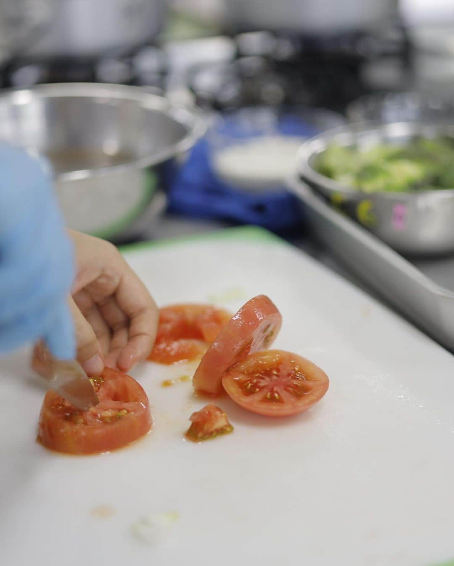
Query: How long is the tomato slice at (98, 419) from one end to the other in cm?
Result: My estimate is 7.2 cm.
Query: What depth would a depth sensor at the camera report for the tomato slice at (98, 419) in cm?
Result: Somewhere near 70.7 cm.
